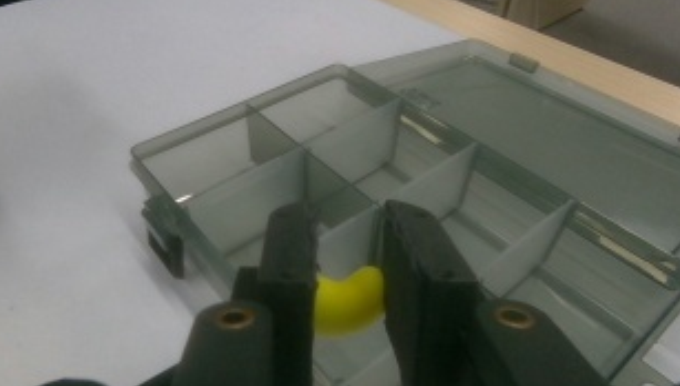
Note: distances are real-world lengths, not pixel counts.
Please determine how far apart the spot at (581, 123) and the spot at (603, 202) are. 7.0 centimetres
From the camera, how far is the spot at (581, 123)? 31.2 centimetres
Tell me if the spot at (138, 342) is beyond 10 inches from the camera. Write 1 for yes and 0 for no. 0
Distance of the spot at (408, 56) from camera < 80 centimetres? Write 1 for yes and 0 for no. 1
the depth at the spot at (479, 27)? 46.1 centimetres
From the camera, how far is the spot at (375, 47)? 38.5 centimetres
